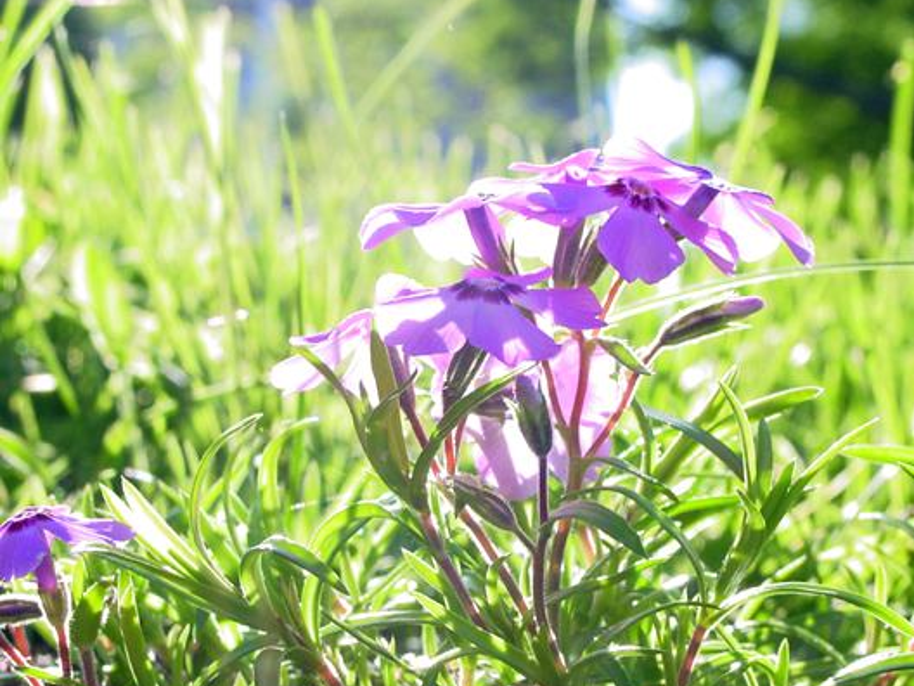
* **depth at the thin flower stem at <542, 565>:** 7in.
